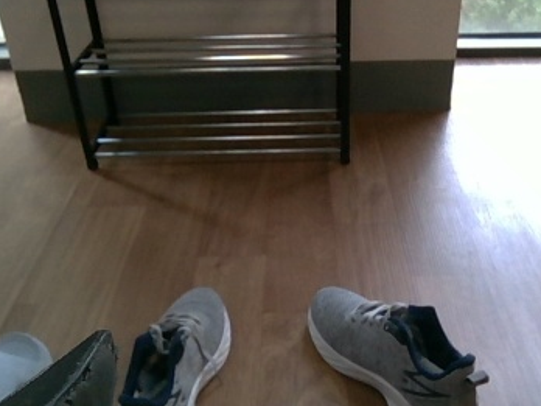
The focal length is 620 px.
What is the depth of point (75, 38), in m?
1.28
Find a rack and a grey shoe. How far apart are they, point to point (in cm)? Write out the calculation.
Rack: pixel (263, 129), depth ≈ 132.2 cm
Grey shoe: pixel (394, 347), depth ≈ 66.5 cm
Gap across the image ≈ 38.2 cm
Depth gap = 132.2 - 66.5 = 65.7 cm
Distance = √(gap across the image² + depth gap²) = √(38.2² + 65.7²) = 76.0 cm
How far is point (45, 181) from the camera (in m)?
1.13
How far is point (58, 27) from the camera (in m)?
1.11
